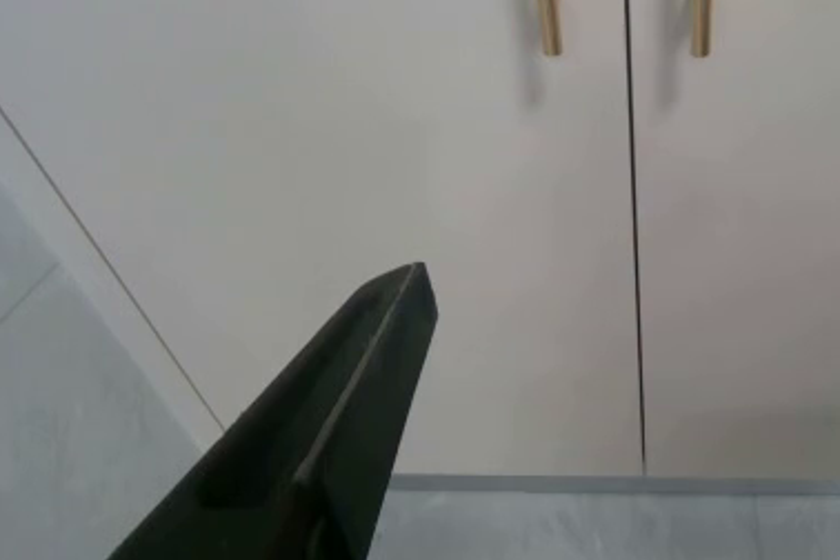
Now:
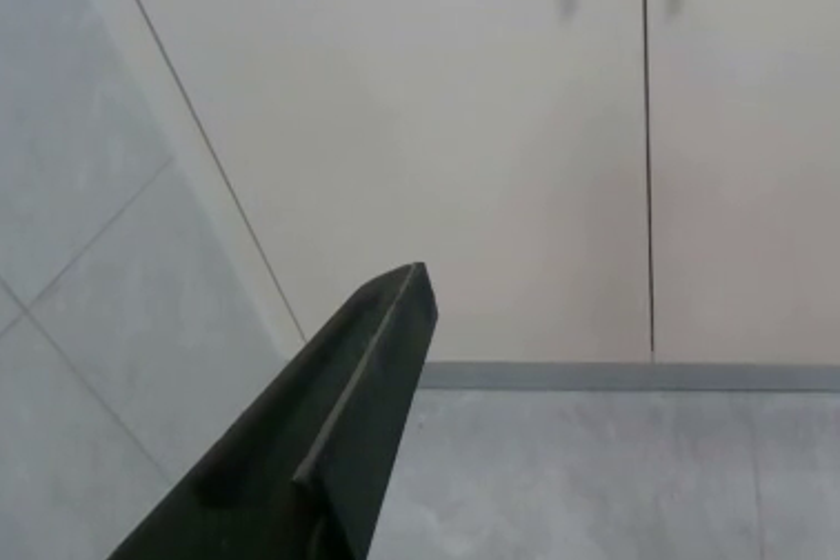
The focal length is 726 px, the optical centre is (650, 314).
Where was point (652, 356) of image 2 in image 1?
[643, 469]
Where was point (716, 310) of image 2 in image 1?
[719, 424]
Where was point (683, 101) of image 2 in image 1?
[679, 207]
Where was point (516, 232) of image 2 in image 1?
[478, 346]
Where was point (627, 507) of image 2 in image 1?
out of view
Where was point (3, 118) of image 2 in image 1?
out of view
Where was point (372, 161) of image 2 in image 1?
[297, 271]
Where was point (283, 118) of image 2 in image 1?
[182, 225]
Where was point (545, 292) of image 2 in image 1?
[516, 407]
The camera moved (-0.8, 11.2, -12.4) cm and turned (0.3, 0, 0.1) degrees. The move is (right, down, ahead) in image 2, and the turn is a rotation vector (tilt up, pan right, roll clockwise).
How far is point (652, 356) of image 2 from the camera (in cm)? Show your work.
In image 1: (643, 469)
Lens distortion: small
Corrected for the turn = (643, 469) rotated by (-0.3, 0, -0.1) degrees = (643, 473)
Disparity in y = 473 − 356 = 117 px
Pixels from centre = 473 − 314 = 159 px
Depth = (focal length × move down − pixels from centre × move ahead) / disparity = (726 × 11.2 − 159 × (-12.4)) / 117 = (8131.2 − (-1971.6)) / 117 = 10102.8 / 117 = 86.3 cm
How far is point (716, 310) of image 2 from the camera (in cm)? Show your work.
In image 1: (719, 424)
Lens distortion: small
Corrected for the turn = (719, 424) rotated by (-0.3, 0, -0.1) degrees = (719, 428)
Disparity in y = 428 − 310 = 118 px
Pixels from centre = 428 − 314 = 114 px
Depth = (focal length × move down − pixels from centre × move ahead) / disparity = (726 × 11.2 − 114 × (-12.4)) / 118 = (8131.2 − (-1413.6)) / 118 = 9544.8 / 118 = 80.9 cm
